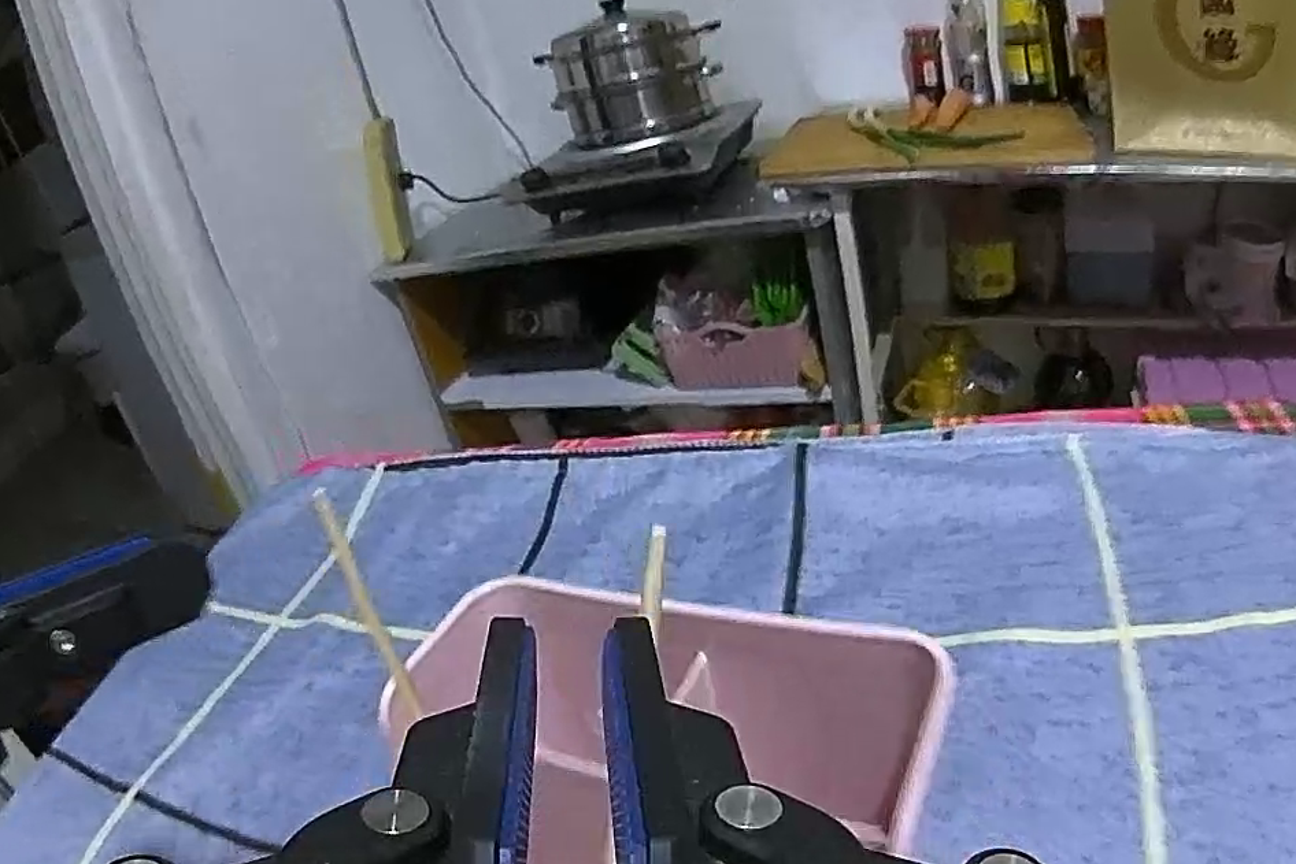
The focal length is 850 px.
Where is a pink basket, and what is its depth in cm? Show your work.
Position in the image: (715, 352)
Endpoints: (665, 363), (810, 349)
Span in the image = √((810 - 665)² + (363 - 349)²) = 146 px
True span ≈ 21.7 cm
Depth = focal length × true span / span in the image = 850 × 21.7 / 146 = 126.3 cm
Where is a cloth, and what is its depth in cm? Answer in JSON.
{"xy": [1210, 699], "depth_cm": 26.5}
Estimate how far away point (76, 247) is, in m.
1.687
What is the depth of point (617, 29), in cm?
114.8
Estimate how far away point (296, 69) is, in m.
1.182
